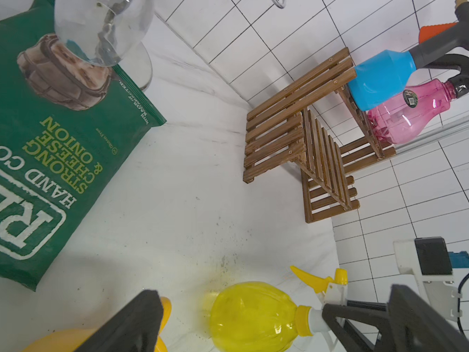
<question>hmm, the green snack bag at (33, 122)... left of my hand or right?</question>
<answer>left</answer>
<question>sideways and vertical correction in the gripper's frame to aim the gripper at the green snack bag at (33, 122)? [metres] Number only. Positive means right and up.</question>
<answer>-0.218, 0.021</answer>
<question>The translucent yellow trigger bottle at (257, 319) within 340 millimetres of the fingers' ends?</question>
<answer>Yes.</answer>
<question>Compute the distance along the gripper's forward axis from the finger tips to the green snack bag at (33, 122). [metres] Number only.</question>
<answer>0.151</answer>
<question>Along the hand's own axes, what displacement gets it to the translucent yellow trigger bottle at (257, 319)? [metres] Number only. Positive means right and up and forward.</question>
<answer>-0.010, -0.191, 0.108</answer>
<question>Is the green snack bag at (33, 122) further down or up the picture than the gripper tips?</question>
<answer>Up.</answer>
